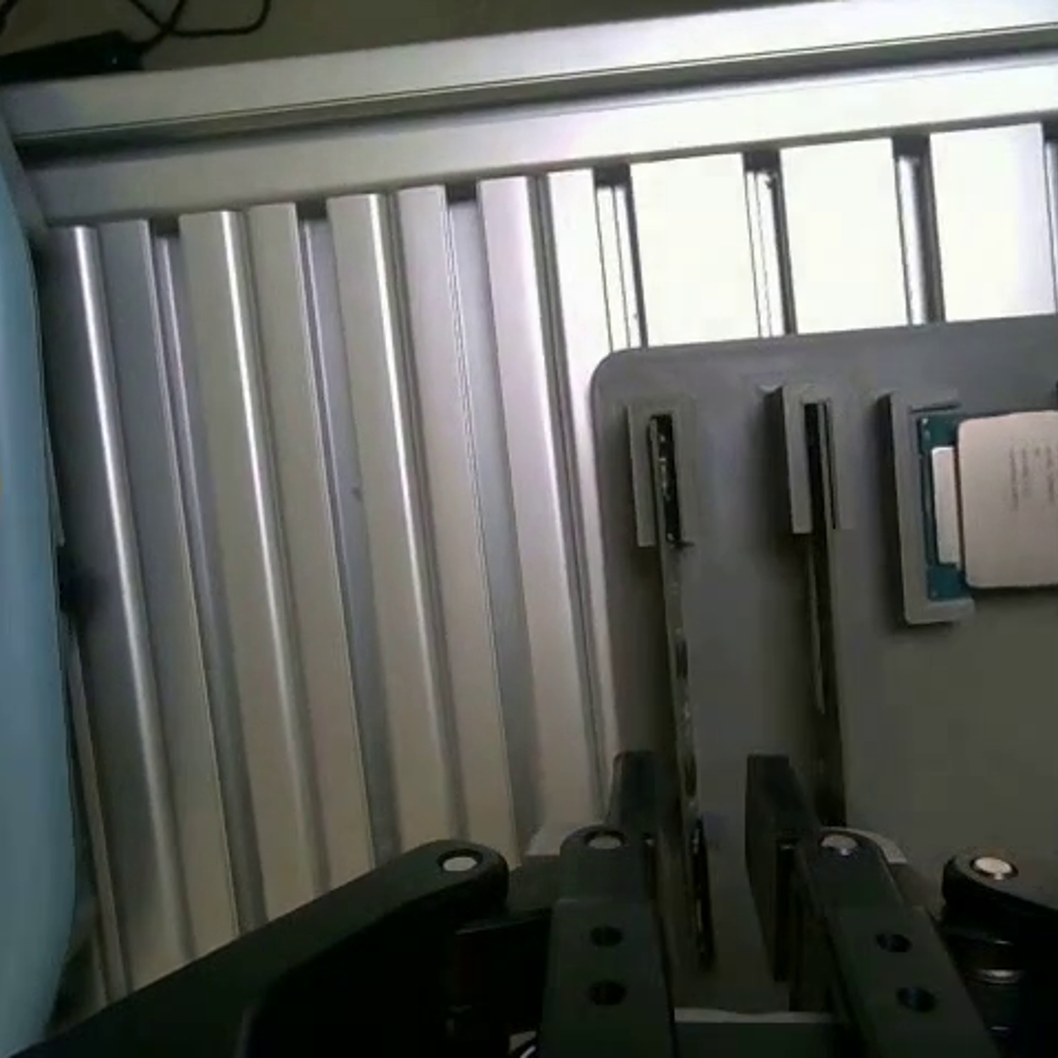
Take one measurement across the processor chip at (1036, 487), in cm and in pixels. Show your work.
Actual size ≈ 4.2 cm
Edges: (1032, 414), (1042, 585)
Size in the image = √((1042 − 1032)² + (585 − 414)²) = 171 px
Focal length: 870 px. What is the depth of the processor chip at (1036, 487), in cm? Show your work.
Distance from the camera = focal length × actual size / size in the image = 870 × 4.2 / 171 = 21.4 cm
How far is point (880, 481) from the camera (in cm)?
22.5
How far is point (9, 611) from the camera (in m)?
0.196
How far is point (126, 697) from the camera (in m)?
0.239
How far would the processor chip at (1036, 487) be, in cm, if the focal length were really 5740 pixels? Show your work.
Distance from the camera = focal length × actual size / size in the image = 5740 × 4.2 / 171 = 141.0 cm
